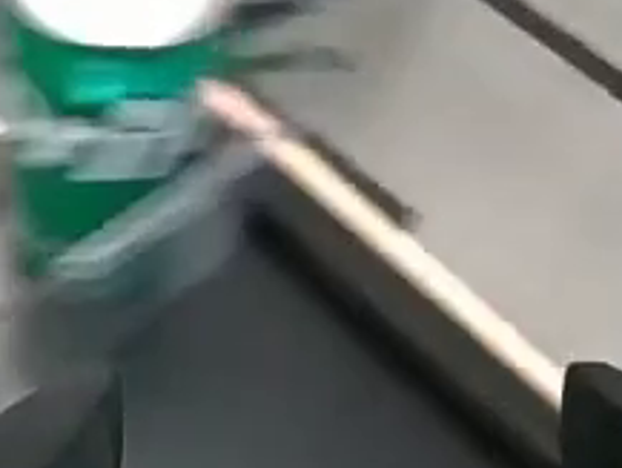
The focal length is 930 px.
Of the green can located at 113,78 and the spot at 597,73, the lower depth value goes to the green can located at 113,78.
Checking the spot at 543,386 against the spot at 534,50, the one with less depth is the spot at 543,386.
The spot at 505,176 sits 62.5 inches from the camera.
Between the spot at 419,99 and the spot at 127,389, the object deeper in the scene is the spot at 419,99.
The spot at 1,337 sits 12.6 inches from the camera.
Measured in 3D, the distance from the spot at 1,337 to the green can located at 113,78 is 4.7 inches.
